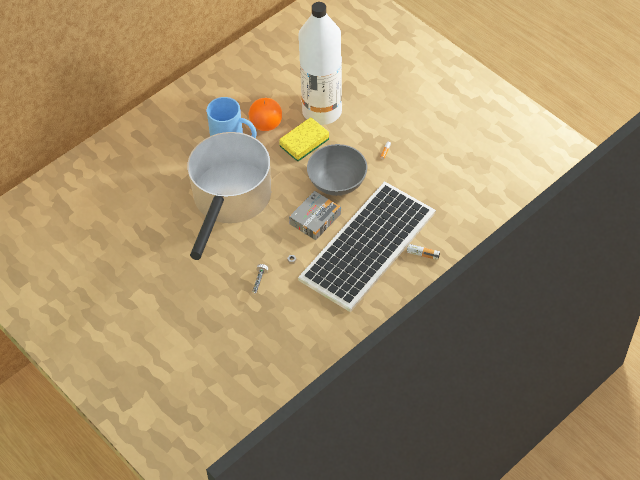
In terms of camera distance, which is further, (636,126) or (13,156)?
(13,156)

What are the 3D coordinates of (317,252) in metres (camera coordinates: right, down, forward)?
(-0.005, 0.025, 2.582)

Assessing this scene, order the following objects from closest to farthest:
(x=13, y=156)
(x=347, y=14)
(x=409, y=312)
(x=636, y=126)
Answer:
(x=409, y=312)
(x=636, y=126)
(x=13, y=156)
(x=347, y=14)

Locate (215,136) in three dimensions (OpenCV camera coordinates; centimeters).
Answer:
(-21.8, -21.6, 264.7)

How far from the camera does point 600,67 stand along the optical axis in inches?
149.04

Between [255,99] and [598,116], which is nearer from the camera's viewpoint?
[255,99]

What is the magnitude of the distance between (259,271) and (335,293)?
16.2 cm

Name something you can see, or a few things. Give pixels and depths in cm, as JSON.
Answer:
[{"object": "pot", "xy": [228, 181], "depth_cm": 268.9}, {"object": "battery", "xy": [423, 251], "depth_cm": 255.6}]

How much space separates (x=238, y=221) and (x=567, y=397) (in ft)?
3.065

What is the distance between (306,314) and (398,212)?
0.302 metres

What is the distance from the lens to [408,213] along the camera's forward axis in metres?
2.613

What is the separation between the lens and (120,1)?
2647mm

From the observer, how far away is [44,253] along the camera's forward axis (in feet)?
8.512

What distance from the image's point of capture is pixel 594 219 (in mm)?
2319

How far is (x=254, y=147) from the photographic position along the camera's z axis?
265.9 centimetres

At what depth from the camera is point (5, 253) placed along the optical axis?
259.7 centimetres

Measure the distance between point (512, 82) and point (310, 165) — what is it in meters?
1.280

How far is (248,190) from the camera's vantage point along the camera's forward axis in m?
2.558
